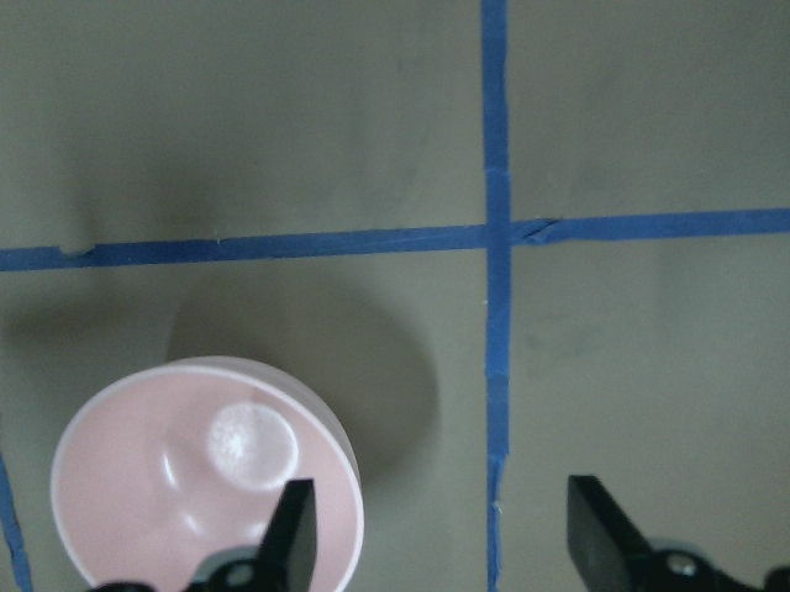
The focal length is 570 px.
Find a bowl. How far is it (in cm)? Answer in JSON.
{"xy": [203, 482], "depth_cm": 26.2}
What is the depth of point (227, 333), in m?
0.252
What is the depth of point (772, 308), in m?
0.233
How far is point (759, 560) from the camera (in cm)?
25.9
